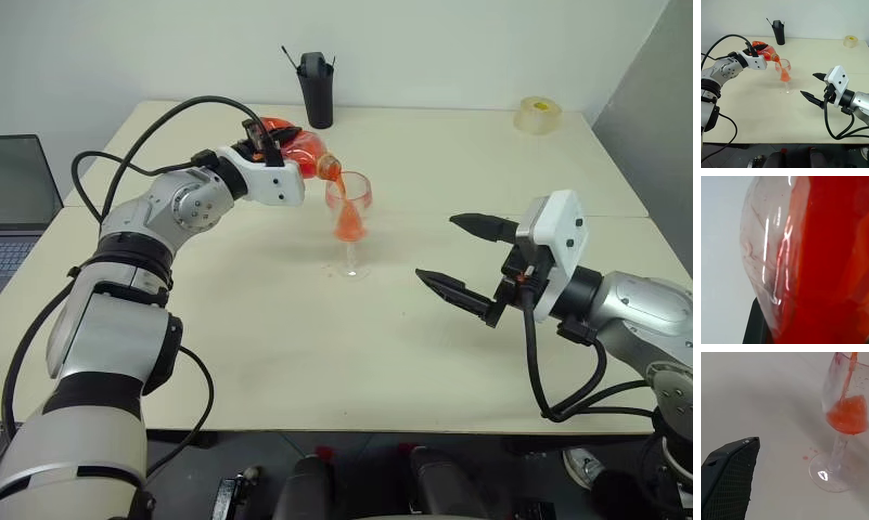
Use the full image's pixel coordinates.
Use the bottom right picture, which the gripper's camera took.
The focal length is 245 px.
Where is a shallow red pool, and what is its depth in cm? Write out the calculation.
Position in the image: (847, 413)
Edges: (827, 421), (866, 412)
Span in the image = sqrt((866 - 827)^2 + (421 - 412)^2) = 40 px
Physical span ≈ 4.1 cm
Distance from the camera = focal length * physical span / span in the image = 245 * 4.1 / 40 = 25.1 cm
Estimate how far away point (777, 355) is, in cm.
57.7
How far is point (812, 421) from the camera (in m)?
0.412
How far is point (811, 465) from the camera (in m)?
0.339
